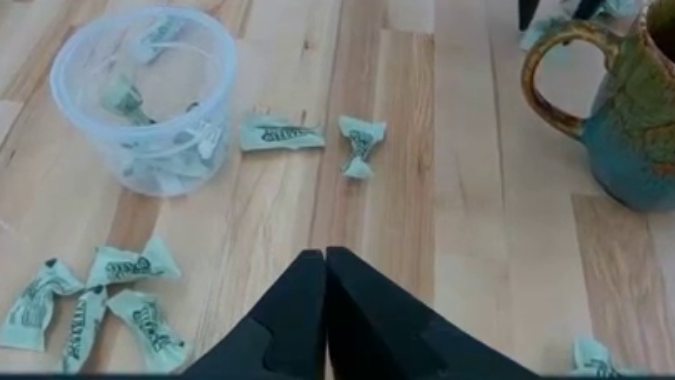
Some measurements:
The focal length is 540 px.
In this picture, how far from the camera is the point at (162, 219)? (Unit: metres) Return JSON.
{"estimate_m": 0.33}
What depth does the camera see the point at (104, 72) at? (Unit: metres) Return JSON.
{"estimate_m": 0.32}
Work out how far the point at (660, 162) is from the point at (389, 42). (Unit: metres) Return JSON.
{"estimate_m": 0.21}
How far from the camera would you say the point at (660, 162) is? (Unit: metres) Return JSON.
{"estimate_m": 0.31}
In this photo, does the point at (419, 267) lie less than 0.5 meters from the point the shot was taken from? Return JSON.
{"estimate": true}
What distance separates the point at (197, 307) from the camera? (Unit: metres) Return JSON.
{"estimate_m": 0.30}
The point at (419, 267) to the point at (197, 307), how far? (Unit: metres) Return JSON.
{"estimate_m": 0.13}
